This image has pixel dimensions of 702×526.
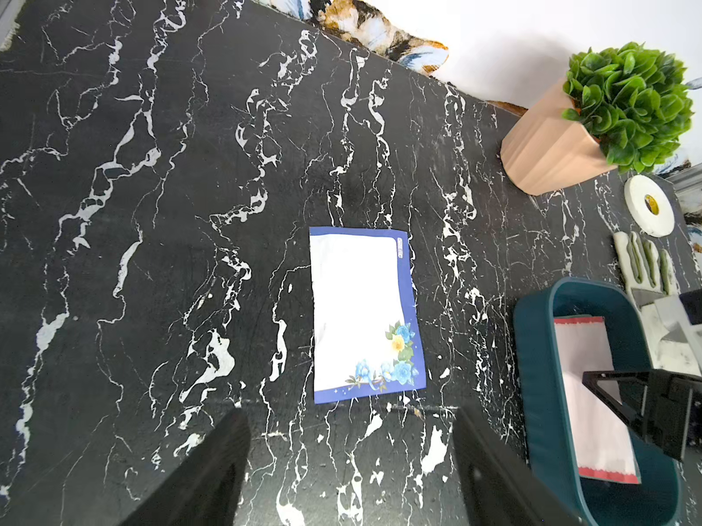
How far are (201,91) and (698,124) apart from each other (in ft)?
2.777

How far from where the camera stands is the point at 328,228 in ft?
1.060

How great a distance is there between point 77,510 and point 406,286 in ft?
1.044

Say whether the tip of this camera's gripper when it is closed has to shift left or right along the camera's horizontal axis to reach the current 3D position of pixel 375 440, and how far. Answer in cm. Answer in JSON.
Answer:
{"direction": "right", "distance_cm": 2.3}

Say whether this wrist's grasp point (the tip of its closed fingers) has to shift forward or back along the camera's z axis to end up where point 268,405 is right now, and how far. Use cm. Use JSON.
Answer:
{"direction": "forward", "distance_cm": 16.7}

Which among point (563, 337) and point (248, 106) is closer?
point (248, 106)

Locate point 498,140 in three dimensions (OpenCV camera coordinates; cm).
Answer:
(23.7, -18.6, 46.8)

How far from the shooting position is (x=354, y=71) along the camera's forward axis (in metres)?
0.397

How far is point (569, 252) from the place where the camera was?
1.505 ft

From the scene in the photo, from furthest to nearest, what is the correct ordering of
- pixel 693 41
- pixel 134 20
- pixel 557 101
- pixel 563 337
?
pixel 693 41 > pixel 563 337 > pixel 557 101 > pixel 134 20

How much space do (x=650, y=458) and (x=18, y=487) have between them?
1.953ft

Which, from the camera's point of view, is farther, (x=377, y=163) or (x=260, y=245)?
(x=377, y=163)

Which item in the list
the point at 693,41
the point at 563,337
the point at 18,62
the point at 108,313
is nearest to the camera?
the point at 108,313

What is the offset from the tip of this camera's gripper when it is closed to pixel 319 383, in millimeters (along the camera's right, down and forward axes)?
(-31, 58, 183)

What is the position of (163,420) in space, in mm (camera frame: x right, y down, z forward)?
(-149, 117, 237)

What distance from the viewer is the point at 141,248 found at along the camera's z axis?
10.26 inches

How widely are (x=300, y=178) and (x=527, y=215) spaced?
348 mm

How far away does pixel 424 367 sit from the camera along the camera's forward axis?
320mm

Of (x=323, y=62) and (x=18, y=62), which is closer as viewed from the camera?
(x=18, y=62)

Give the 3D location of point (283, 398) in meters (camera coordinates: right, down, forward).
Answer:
(-0.061, 0.114, 0.268)

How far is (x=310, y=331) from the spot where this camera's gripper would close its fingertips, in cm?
19.9

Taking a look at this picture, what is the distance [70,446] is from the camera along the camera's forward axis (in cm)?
21.7

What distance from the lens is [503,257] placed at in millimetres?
408

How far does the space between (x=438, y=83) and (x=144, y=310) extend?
47.7cm

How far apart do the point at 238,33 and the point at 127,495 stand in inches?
17.29

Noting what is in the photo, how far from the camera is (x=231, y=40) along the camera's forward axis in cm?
34.4

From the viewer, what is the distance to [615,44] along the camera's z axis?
1.368 feet
